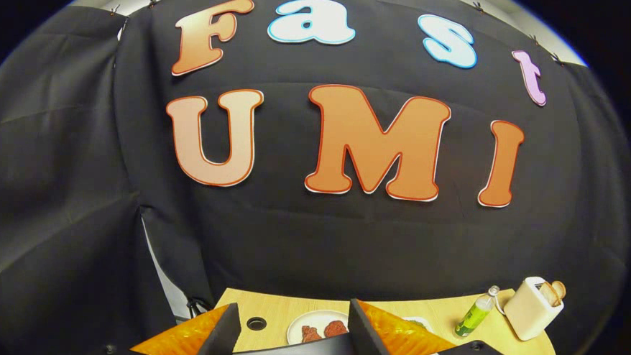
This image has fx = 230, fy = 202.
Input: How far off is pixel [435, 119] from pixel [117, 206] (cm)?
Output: 101.5 cm
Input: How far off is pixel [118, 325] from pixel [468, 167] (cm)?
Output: 131.5 cm
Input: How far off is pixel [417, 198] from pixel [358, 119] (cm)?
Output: 27.2 cm
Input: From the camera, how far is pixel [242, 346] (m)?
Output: 0.403 m
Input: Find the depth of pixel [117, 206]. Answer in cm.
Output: 57.1 cm
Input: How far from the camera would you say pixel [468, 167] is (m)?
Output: 0.537 m
